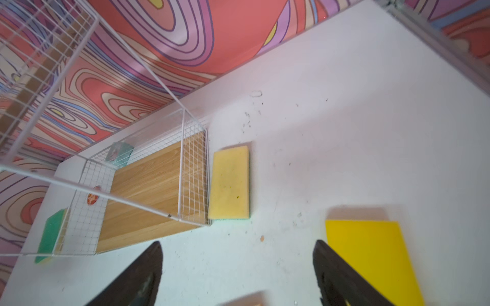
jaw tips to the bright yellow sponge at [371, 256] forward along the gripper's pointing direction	2 in.
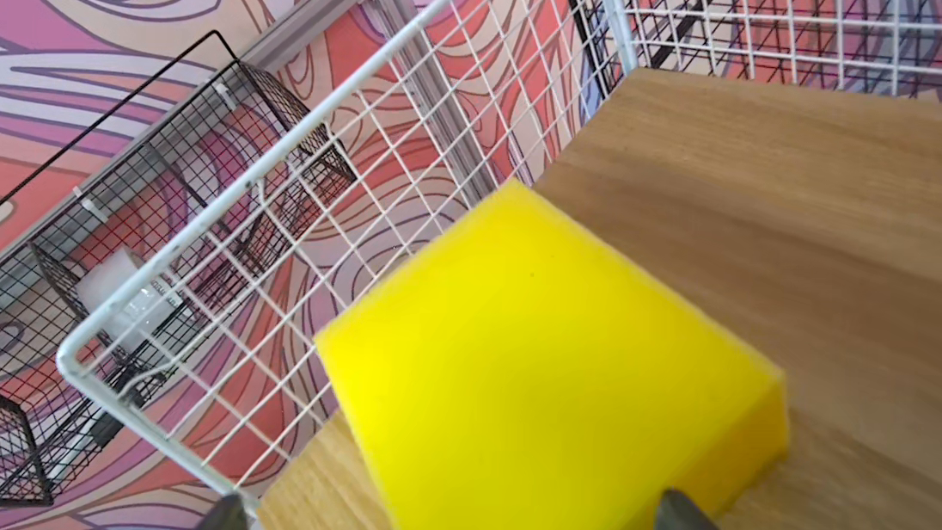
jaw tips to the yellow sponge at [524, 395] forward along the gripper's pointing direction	1 in.
